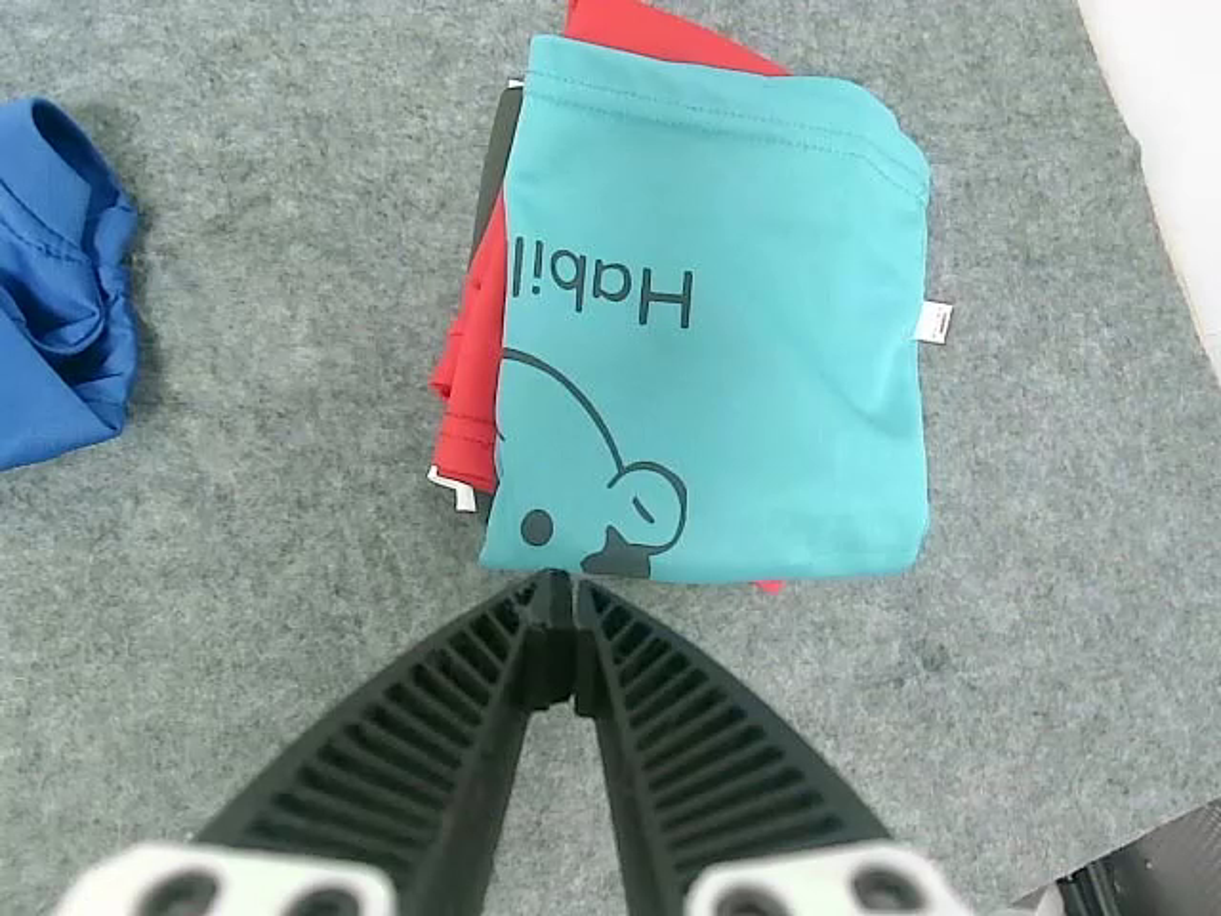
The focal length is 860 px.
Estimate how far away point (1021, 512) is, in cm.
38.0
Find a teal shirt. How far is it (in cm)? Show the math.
Pixel: (727, 363)
Endpoints: (702, 581), (735, 70)
Size in pixels = √((735 - 702)² + (581 - 70)²) = 512 px
True size ≈ 16.3 cm
Distance = focal length · true size / size in pixels = 860 · 16.3 / 512 = 27.4 cm
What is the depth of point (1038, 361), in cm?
39.4
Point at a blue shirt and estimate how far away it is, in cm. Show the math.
Pixel: (58, 325)
Endpoints: (69, 117), (69, 451)
Size in pixels = 451 - 117 = 334 px
True size ≈ 10.8 cm
Distance = focal length · true size / size in pixels = 860 · 10.8 / 334 = 27.8 cm
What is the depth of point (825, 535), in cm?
28.1
